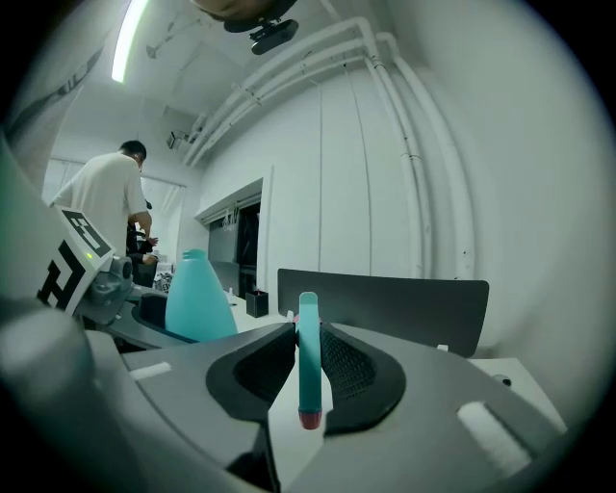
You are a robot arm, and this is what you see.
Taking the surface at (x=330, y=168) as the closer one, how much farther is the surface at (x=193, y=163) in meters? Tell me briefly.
That's about 1.29m.
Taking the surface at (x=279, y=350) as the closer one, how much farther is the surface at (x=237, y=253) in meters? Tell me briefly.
That's about 1.67m.
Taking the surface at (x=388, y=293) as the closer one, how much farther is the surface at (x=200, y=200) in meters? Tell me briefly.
That's about 1.91m.
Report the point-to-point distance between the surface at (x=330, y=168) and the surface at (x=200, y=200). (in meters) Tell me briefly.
Looks like 2.64m.
